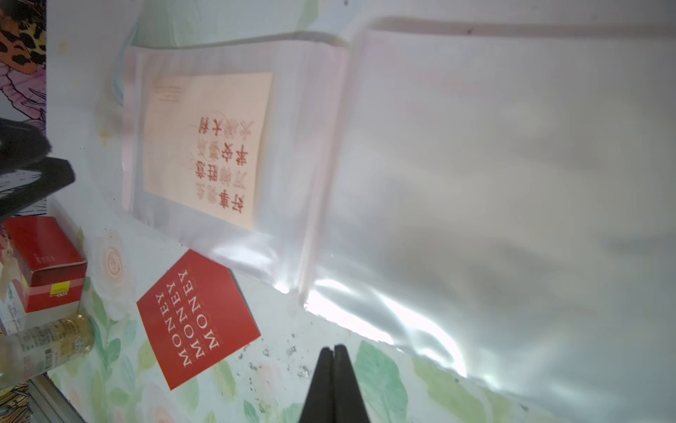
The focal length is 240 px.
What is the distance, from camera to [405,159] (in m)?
0.117

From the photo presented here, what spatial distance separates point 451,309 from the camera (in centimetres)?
12.0

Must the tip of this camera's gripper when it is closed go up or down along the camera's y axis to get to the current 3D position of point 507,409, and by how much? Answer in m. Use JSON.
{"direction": "down", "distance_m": 0.041}

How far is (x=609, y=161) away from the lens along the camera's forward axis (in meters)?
0.091

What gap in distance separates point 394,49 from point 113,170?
11.69 inches

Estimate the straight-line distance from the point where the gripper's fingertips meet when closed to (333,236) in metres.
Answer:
0.059

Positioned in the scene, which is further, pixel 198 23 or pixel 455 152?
pixel 198 23

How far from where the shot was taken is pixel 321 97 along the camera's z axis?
133 millimetres

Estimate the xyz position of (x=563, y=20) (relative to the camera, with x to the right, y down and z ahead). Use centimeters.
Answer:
(9.8, -7.9, 10.0)

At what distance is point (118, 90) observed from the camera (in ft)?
0.773

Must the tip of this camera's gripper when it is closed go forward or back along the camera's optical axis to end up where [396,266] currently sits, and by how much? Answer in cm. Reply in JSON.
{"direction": "forward", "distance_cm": 3.1}

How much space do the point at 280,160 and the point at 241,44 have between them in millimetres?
91

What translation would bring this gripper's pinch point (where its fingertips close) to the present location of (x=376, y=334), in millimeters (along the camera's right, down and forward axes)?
(25, 11, 43)

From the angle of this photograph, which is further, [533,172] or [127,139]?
[127,139]

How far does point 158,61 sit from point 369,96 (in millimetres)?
202

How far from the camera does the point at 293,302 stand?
0.562 feet

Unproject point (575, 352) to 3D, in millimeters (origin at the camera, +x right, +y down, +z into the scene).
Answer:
(104, 52, 100)

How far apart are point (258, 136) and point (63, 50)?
32.6 cm

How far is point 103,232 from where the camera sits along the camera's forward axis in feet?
0.894

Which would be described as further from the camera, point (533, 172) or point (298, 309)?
point (298, 309)

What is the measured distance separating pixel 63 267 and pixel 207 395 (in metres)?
0.231

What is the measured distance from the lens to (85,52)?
25.9 centimetres

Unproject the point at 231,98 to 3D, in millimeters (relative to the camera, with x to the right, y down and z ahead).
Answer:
(-72, -81, 168)

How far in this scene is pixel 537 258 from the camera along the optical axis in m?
0.102

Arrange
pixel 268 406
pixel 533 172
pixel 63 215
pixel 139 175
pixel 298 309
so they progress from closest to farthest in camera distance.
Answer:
pixel 533 172 → pixel 298 309 → pixel 268 406 → pixel 139 175 → pixel 63 215

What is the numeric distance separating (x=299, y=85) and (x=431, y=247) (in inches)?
4.47

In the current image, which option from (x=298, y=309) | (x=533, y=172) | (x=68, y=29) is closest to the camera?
(x=533, y=172)
